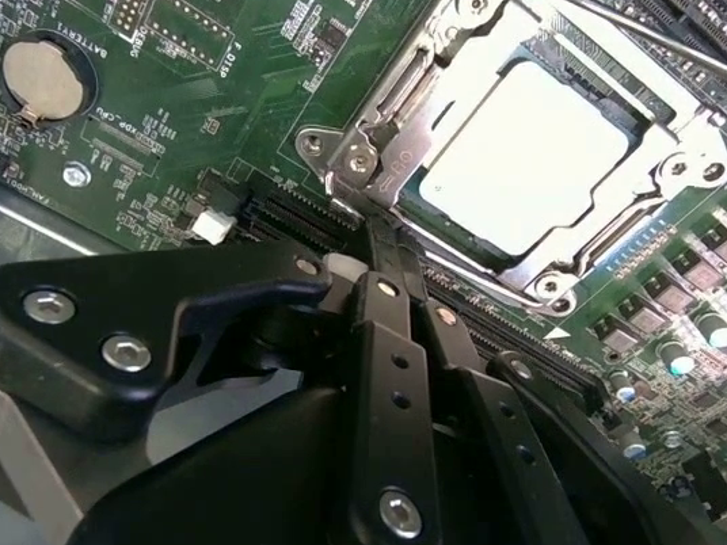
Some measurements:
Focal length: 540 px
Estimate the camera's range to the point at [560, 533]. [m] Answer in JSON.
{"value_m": 0.071}

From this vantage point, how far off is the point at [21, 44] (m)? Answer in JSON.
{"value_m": 0.127}

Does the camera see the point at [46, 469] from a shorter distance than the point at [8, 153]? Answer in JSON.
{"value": true}

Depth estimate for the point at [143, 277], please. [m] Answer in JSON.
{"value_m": 0.084}

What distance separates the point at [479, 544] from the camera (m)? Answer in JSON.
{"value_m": 0.072}

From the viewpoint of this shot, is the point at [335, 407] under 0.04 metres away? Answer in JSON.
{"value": false}

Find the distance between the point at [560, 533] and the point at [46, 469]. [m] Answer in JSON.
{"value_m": 0.065}

